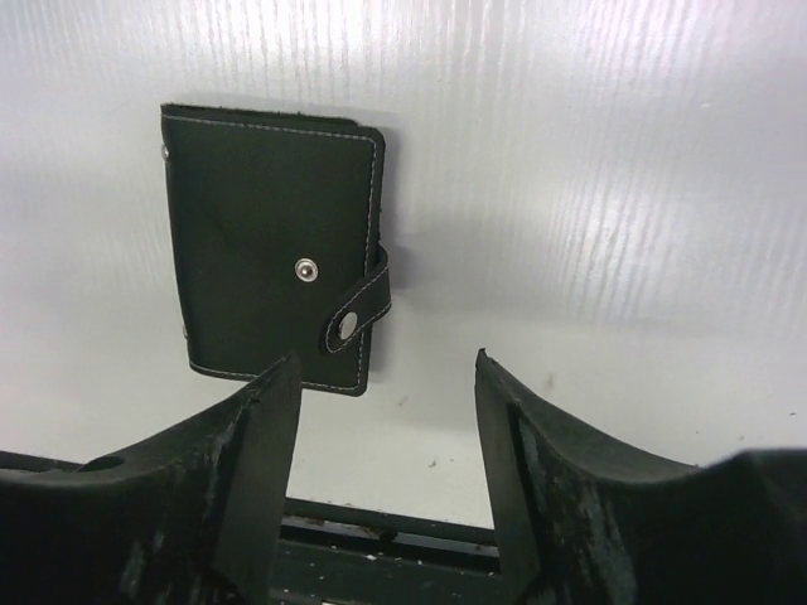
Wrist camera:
fingers to the small metal stud at pixel column 307, row 270 how far

Approximately 5.6 centimetres.

What advance is still needed to bring the fingertips level with the strap?

Approximately 2.9 centimetres.

How far do the arm's fingertips sit from the card holder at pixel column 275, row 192?

Approximately 7.5 centimetres.

